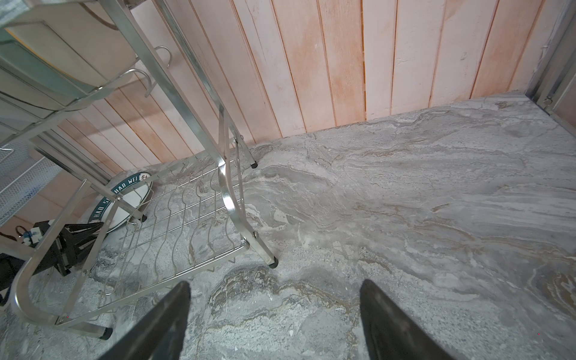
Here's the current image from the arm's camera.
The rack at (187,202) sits 50 cm from the camera.
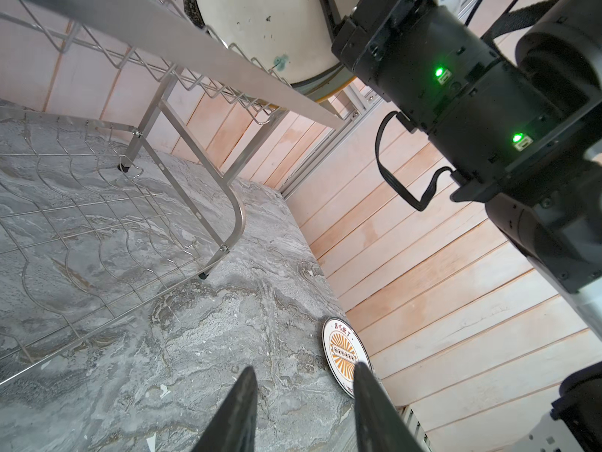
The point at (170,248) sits 42 cm from the camera.
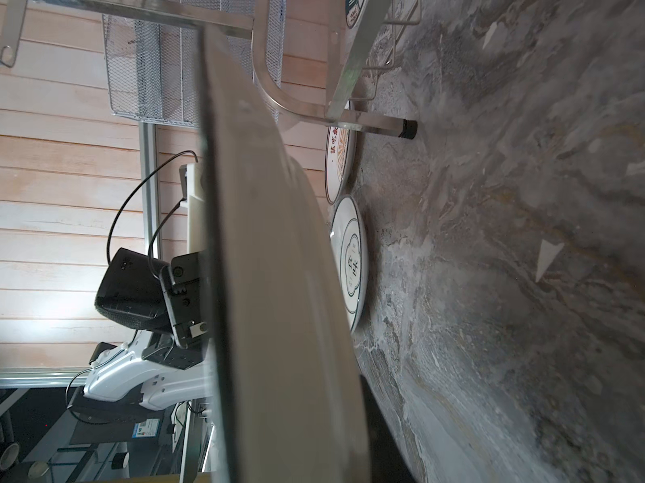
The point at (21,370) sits 72 cm from the camera.
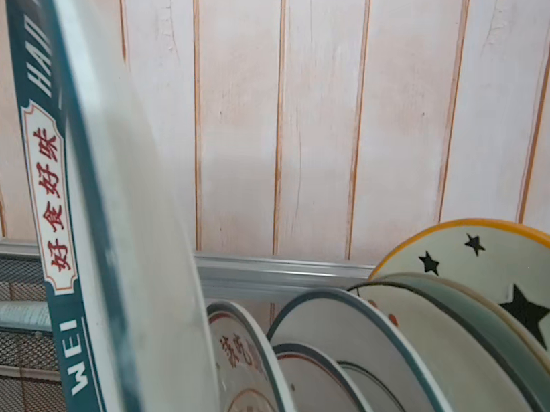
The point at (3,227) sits 44 cm from the camera.
